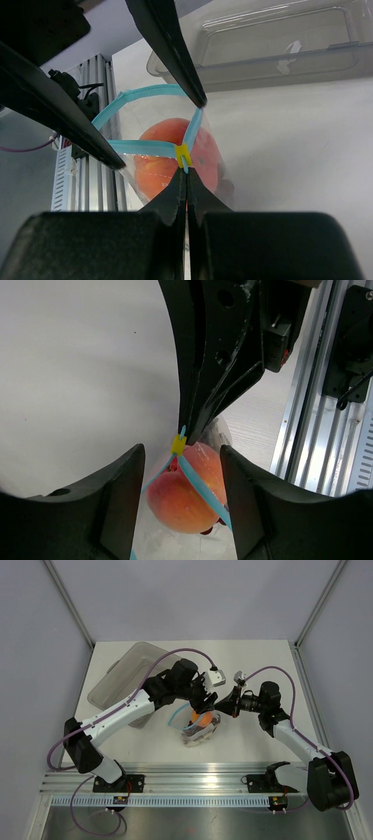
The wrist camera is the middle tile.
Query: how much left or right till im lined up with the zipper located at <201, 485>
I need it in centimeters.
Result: Right by 1.1 cm
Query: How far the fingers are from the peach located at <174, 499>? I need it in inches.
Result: Approx. 1.8 in
